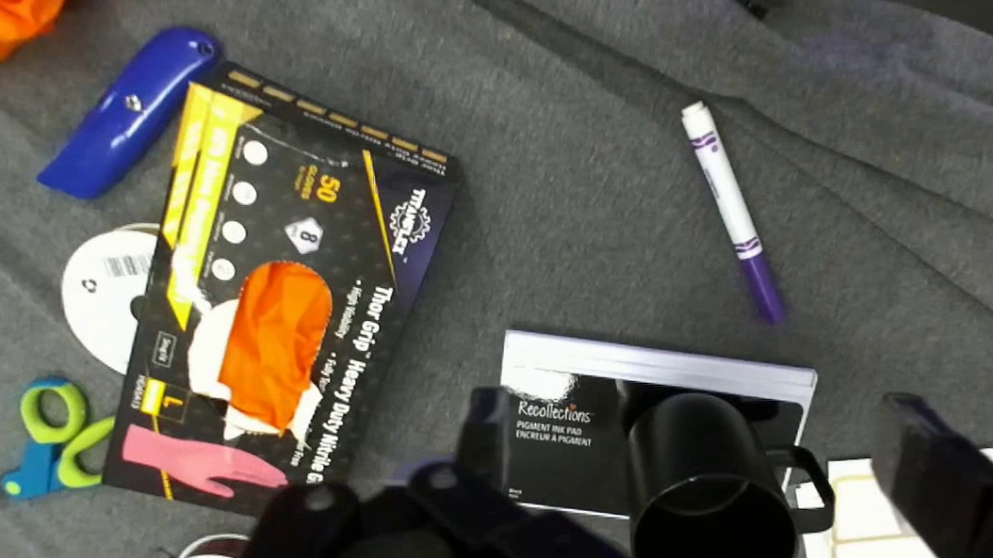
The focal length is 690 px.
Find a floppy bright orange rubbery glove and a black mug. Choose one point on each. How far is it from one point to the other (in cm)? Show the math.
Floppy bright orange rubbery glove: at (283, 313), depth ≈ 35.8 cm
Black mug: at (709, 511), depth ≈ 41.8 cm
Offset across the image ≈ 26.1 cm
Depth offset = 41.8 - 35.8 = 6.0 cm
Distance = √(offset across the image² + depth offset²) = √(26.1² + 6.0²) = 26.8 cm
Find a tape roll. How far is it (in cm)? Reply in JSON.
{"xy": [106, 266], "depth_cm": 41.1}
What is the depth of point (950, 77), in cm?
36.3
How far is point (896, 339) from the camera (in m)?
0.429
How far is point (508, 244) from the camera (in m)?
0.415
